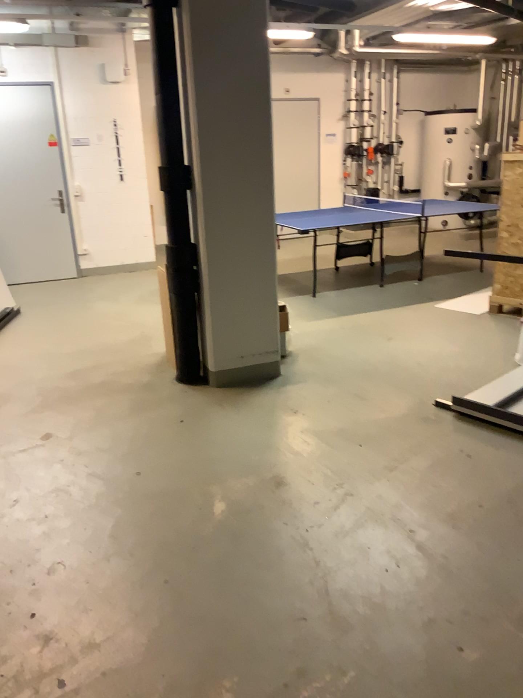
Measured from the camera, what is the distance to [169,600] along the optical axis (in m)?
2.06

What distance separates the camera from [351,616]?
196cm

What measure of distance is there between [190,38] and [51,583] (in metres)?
2.84

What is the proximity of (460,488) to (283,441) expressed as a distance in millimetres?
935

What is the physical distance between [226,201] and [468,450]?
2001 mm

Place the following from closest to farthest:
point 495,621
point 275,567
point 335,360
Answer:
point 495,621
point 275,567
point 335,360

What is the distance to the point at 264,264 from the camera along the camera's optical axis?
12.4 ft

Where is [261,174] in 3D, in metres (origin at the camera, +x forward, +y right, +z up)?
(3.59, 0.01, 1.03)

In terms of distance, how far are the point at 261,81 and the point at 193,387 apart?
1948 mm

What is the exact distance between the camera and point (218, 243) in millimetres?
3652

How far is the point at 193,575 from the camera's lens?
2.17 metres

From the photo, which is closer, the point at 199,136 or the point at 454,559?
the point at 454,559

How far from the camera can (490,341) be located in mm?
4594

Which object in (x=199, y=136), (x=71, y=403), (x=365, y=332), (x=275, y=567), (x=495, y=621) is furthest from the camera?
(x=365, y=332)

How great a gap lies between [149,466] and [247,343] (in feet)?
4.02

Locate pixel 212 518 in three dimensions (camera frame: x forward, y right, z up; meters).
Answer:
(2.51, -0.21, -0.76)

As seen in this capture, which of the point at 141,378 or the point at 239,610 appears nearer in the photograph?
the point at 239,610

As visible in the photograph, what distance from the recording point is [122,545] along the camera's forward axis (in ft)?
7.73

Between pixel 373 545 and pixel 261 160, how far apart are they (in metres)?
2.33

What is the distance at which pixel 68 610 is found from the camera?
80.0 inches

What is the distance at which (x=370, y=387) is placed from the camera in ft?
12.5

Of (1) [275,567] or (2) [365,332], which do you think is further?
(2) [365,332]

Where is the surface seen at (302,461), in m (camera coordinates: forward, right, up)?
(2.94, 0.21, -0.60)
